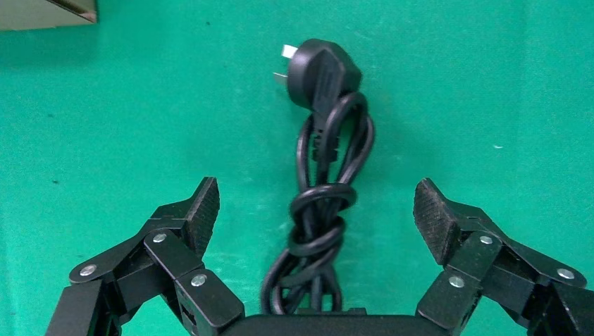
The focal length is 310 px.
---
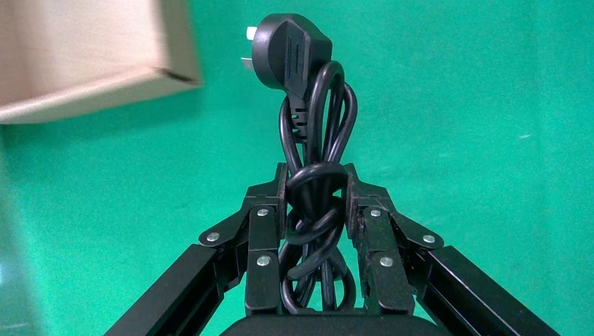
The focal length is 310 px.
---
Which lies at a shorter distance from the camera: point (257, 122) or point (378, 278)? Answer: point (378, 278)
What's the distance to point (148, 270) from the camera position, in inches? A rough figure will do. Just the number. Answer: 13
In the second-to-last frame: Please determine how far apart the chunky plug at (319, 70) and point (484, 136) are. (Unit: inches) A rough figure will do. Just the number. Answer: 4
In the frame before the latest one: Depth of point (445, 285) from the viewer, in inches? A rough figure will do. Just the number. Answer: 3
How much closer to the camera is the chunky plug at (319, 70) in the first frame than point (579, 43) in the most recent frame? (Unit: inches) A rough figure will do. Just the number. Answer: 3
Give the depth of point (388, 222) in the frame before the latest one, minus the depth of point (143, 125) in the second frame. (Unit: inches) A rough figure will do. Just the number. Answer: -4
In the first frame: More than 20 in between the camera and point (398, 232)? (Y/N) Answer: N
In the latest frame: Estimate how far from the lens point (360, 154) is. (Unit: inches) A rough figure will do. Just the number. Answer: 10
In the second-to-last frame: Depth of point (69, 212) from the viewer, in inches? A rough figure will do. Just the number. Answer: 8
